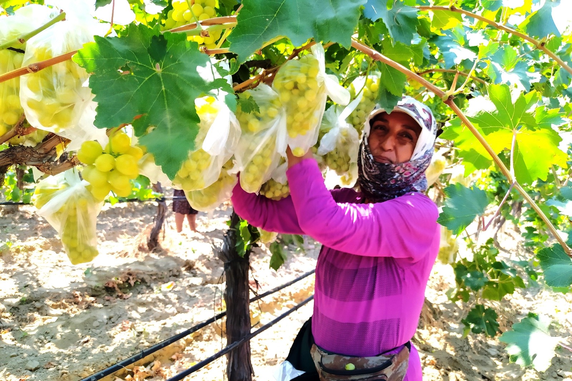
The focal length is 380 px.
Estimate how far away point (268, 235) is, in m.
1.857
